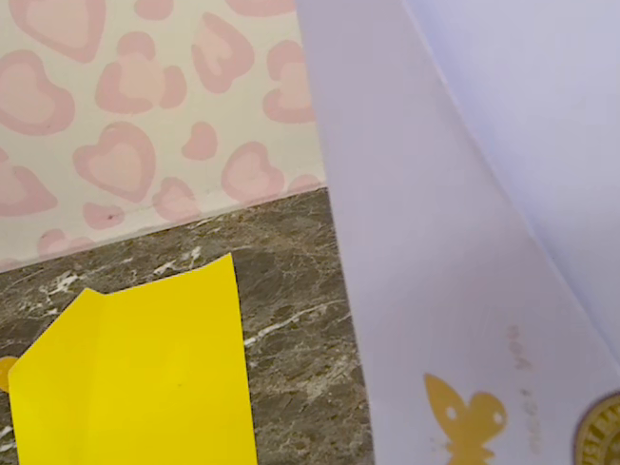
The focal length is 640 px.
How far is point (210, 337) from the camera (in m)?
0.463
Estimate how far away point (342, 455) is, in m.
0.372
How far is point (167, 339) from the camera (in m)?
0.468
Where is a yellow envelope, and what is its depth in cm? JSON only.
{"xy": [124, 387], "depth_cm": 44.1}
